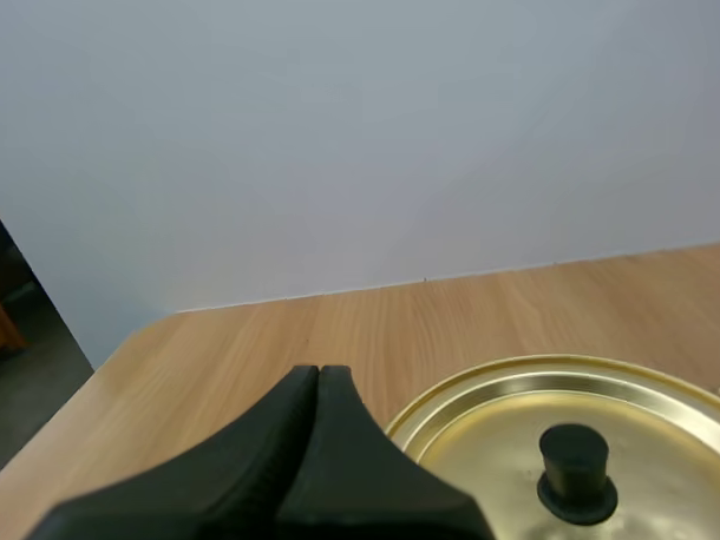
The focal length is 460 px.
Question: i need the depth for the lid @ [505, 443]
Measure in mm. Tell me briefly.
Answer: 209 millimetres.

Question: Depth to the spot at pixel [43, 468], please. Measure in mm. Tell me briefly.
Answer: It's roughly 354 millimetres from the lens.

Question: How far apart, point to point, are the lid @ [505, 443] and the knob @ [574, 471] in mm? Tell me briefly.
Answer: Estimated: 56 millimetres.

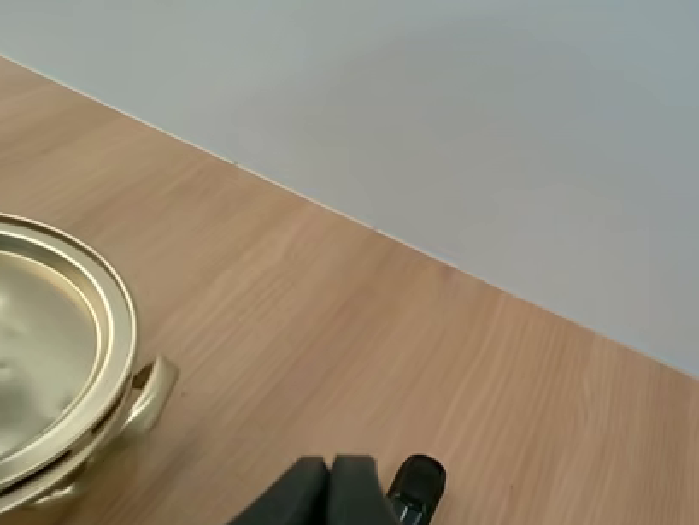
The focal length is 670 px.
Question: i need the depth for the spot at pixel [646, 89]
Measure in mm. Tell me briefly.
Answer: 416 millimetres.

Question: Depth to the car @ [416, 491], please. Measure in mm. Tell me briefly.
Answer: It's roughly 347 millimetres from the lens.

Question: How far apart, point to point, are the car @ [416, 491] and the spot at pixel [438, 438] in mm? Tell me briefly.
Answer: Estimated: 63 millimetres.

